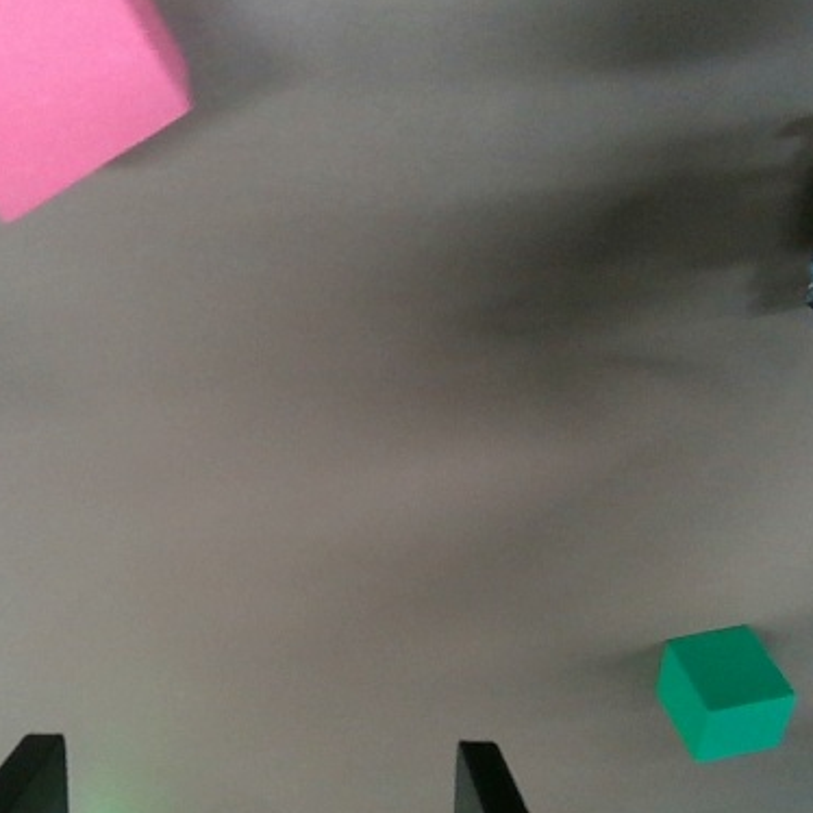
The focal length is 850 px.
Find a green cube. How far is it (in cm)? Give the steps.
Pixel: (729, 701)
Opposite edges: (713, 630), (738, 754)
Size in the image = sqrt((738 - 713)^2 + (754 - 630)^2) = 126 px
True size ≈ 6.8 cm
Depth = focal length * true size / size in the image = 850 * 6.8 / 126 = 45.9 cm
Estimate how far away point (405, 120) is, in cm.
27.8
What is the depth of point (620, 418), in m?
0.370
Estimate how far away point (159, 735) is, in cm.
46.6
